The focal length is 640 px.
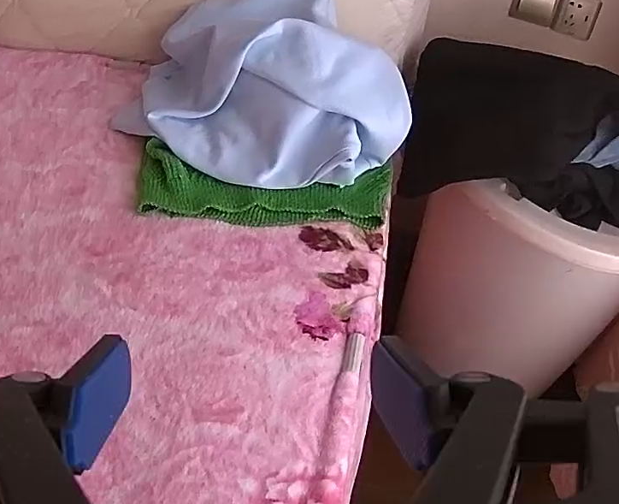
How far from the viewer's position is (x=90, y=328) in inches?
25.86

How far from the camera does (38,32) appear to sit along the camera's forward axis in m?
1.01

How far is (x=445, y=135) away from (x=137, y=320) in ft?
1.54

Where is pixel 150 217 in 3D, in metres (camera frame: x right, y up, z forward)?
(-0.200, 0.042, 0.786)

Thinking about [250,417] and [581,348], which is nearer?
[250,417]

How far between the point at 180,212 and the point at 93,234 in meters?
0.11

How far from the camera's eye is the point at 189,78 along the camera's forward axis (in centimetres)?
80.1

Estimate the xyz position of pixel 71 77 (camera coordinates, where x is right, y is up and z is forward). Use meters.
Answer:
(-0.403, 0.293, 0.998)

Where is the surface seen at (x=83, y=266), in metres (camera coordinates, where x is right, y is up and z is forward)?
(-0.266, -0.020, 0.719)

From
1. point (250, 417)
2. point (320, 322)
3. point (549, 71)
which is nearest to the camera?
point (250, 417)

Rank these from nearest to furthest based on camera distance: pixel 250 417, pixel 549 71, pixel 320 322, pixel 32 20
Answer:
pixel 250 417 → pixel 320 322 → pixel 549 71 → pixel 32 20

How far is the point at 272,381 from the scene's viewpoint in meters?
0.63

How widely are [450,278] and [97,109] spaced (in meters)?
0.62

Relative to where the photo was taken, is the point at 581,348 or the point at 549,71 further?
the point at 581,348

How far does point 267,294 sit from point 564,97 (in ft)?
1.52

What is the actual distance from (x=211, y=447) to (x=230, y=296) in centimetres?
19.3

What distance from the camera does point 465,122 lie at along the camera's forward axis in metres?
0.83

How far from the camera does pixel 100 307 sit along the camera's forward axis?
0.68 metres

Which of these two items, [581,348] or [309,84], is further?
[581,348]

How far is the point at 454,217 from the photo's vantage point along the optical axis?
92.1cm

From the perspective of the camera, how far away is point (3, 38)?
40.32 inches

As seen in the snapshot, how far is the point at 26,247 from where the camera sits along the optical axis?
0.72m

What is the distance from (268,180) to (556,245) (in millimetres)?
387
